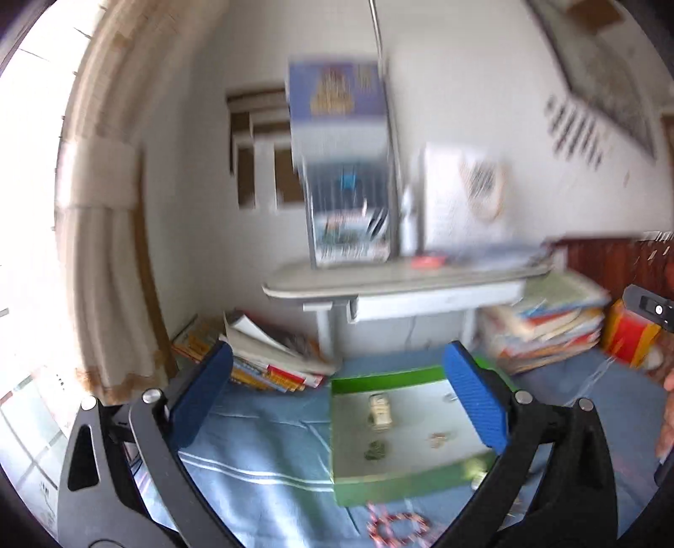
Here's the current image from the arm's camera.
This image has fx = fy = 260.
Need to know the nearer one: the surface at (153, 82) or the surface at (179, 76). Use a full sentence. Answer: Of the surface at (179, 76) and the surface at (153, 82), the one nearer the lens is the surface at (153, 82).
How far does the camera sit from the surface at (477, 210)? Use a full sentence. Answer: The surface at (477, 210) has a depth from the camera of 45.7cm.
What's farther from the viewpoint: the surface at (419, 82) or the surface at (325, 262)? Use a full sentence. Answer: Between the surface at (419, 82) and the surface at (325, 262), the one lying at greater depth is the surface at (419, 82).
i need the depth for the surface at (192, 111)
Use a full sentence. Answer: The distance between the camera and the surface at (192, 111) comes out to 49.6cm.
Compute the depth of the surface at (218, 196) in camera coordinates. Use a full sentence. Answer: In this image, the depth of the surface at (218, 196) is roughly 54.3cm.
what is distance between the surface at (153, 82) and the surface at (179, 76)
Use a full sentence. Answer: The distance of the surface at (153, 82) from the surface at (179, 76) is about 27.5cm.
